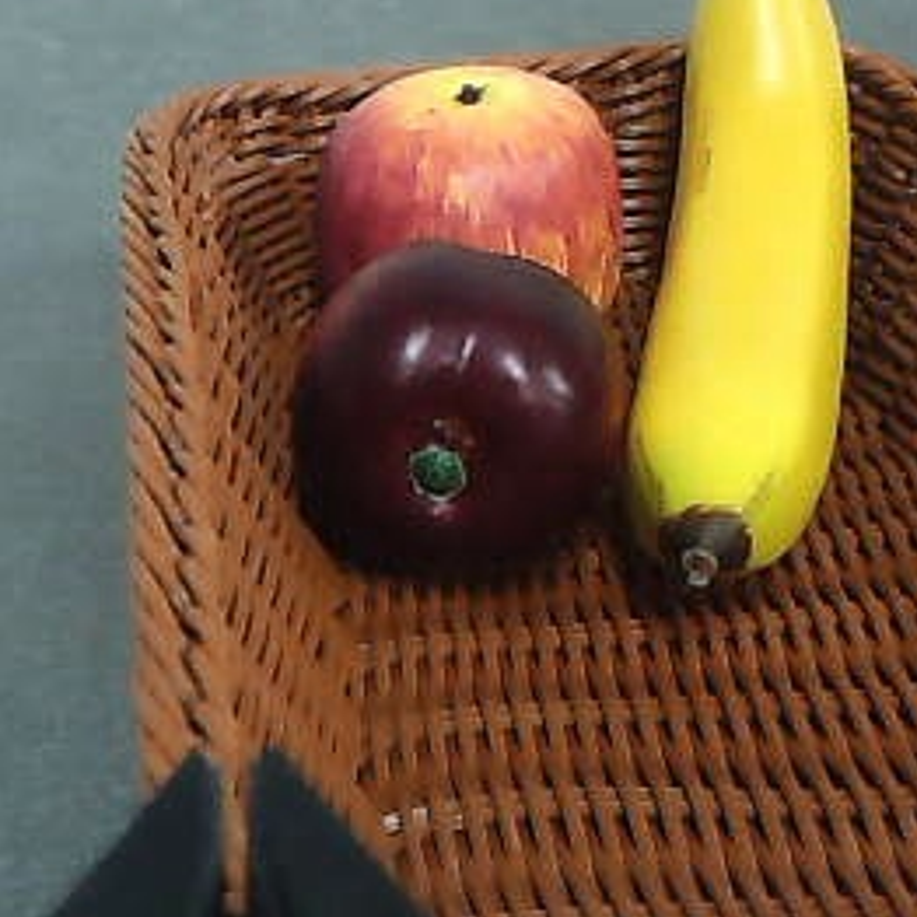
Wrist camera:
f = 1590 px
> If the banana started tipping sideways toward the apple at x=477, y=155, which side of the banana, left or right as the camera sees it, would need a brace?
left
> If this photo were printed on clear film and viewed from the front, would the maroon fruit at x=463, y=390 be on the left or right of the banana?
left
